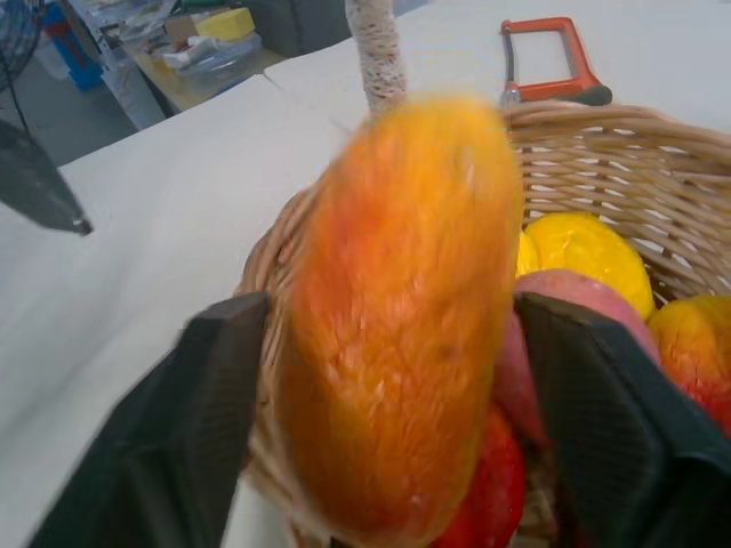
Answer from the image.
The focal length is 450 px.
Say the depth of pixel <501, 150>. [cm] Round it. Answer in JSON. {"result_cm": 10}
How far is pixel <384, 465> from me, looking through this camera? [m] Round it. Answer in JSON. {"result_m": 0.08}
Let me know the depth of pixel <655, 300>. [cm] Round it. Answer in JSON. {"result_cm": 20}
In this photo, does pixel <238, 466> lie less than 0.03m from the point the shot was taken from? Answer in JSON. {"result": false}
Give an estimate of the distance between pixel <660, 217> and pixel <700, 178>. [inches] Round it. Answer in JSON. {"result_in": 1}
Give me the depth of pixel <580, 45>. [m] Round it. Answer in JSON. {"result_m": 0.41}
